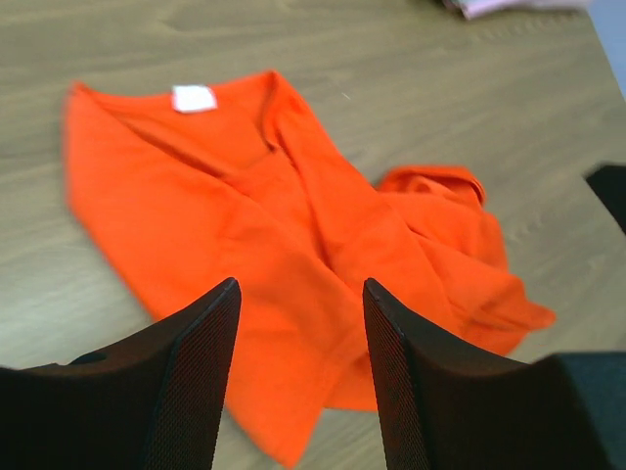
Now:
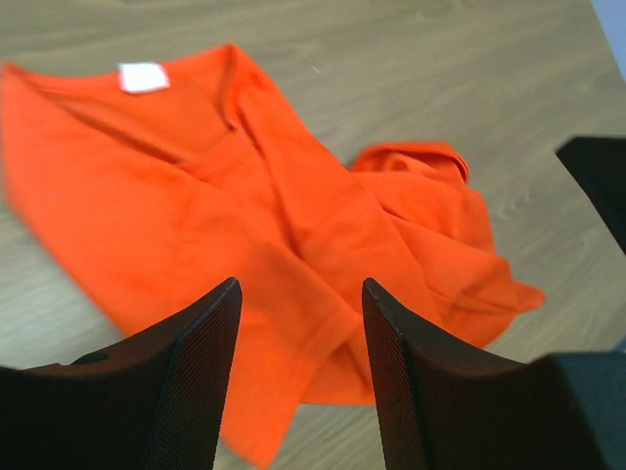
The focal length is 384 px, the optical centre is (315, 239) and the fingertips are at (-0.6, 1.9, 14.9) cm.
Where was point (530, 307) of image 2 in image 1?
[541, 326]
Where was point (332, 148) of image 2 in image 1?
[360, 169]
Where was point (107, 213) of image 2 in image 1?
[156, 221]
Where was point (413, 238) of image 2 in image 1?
[435, 255]
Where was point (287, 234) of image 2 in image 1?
[319, 247]
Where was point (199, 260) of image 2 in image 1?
[237, 267]
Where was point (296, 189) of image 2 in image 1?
[329, 206]
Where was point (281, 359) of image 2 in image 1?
[308, 365]
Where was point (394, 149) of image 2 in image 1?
[417, 172]
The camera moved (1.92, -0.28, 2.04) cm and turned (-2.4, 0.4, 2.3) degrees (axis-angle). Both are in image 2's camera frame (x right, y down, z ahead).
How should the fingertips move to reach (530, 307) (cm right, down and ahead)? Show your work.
Same point in image 1: (541, 326)
Lens distortion: small
With the camera's turn undone = (541, 326) rotated by (2.4, -0.4, -2.3) degrees = (539, 300)
Disparity in x = 539 - 530 = 9 px, too small to triangulate
Depth ≈ 31.4 cm
Right of the camera ≈ 17.8 cm
Down from the camera ≈ 5.6 cm
Offset = (right, down, depth) - fingertips = (17.8, 5.6, 31.4) - (-0.6, 1.9, 14.9) = (18.4, 3.7, 16.5) cm
Is that point where the fingertips would close? no
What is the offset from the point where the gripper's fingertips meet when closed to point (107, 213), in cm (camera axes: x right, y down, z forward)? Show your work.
Same point in image 1: (156, 221)
Lens distortion: small
With the camera's turn undone = (156, 221) rotated by (2.4, -0.4, -2.3) degrees = (152, 211)
Disparity in x = 152 - 107 = 45 px
Pixels from centre = 152 - 315 = -163 px
Depth = (focal length × move right - pixels from centre × move ahead) / disparity = (384 × 1.92 - (-163) × 2.04) / 45 = (737.28 - (-332.52)) / 45 = 1069.8 / 45 = 23.8 cm
Right of the camera = (x - centre x) × depth / focal length = (107 - 315) × 23.8 / 384 = -12.9 cm
Down from the camera = (y - centre y) × depth / focal length = (213 - 239) × 23.8 / 384 = -1.6 cm
Offset = (right, down, depth) - fingertips = (-12.9, -1.6, 23.8) - (-0.6, 1.9, 14.9) = (-12.3, -3.5, 8.9) cm
Is that point where the fingertips would close? no
